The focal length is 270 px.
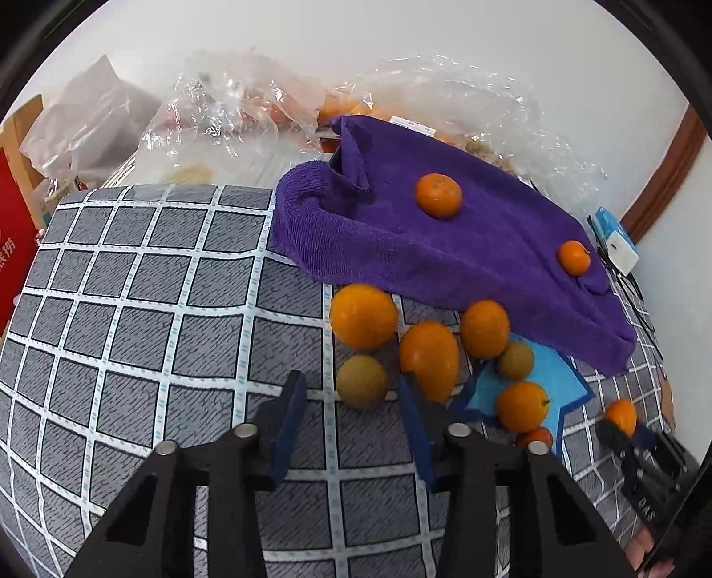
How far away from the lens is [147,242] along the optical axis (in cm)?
13.9

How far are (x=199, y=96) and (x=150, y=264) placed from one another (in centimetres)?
18.5

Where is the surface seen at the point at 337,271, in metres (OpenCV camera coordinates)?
(-0.008, -0.021, 0.152)

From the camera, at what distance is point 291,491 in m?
0.095

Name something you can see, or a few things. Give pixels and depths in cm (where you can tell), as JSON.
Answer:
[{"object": "purple towel", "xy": [445, 249]}, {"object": "yellow-green fruit", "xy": [362, 380], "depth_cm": 11.6}, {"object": "blue star mat", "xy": [550, 387]}]

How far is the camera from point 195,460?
0.062 m

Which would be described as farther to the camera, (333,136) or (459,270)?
(333,136)

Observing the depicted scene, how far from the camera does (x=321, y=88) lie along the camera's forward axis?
24.4 centimetres

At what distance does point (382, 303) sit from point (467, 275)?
0.054 m

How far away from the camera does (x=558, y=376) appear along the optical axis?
165 millimetres

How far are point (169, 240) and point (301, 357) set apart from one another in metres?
0.117

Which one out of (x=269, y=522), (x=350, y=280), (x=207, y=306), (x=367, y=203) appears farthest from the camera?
(x=367, y=203)

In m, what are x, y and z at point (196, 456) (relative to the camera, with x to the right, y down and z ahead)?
(-0.047, 0.045, 0.064)

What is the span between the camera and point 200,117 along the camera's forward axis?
17.8cm

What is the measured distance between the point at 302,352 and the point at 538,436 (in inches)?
5.65

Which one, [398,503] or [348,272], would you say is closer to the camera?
[398,503]

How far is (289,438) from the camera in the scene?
0.265ft

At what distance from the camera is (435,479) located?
62mm
